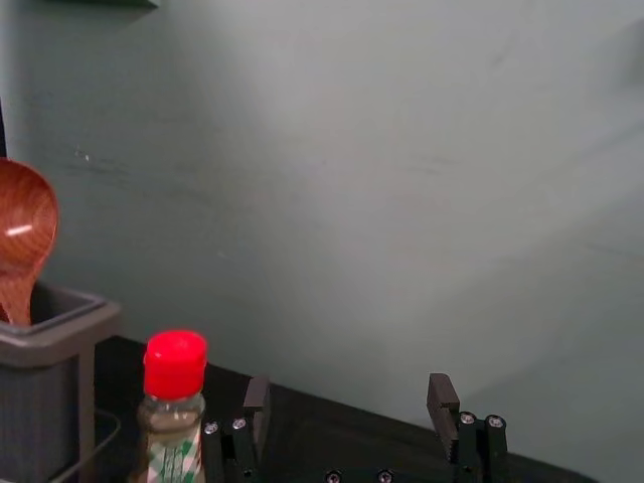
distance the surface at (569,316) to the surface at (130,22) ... 37.1 inches
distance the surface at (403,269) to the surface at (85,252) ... 27.1 inches
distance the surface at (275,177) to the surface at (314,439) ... 18.6 inches
